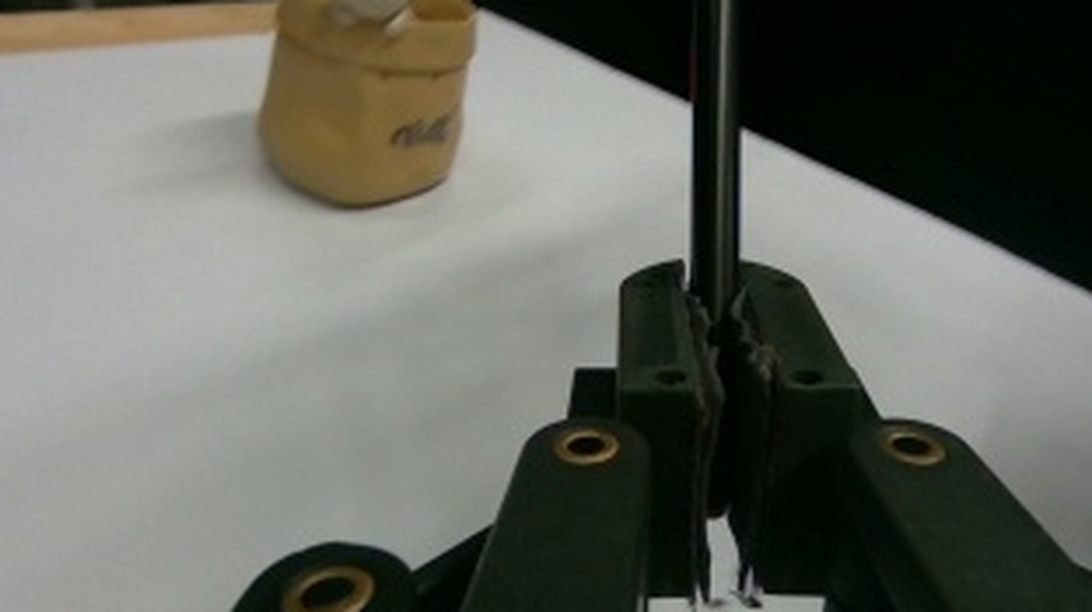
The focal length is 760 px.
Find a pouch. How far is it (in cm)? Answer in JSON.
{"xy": [365, 96], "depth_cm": 28.9}
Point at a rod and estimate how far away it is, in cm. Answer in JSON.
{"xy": [715, 96], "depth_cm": 10.3}
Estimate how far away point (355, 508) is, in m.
0.20
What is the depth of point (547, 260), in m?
0.32
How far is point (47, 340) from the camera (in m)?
0.21
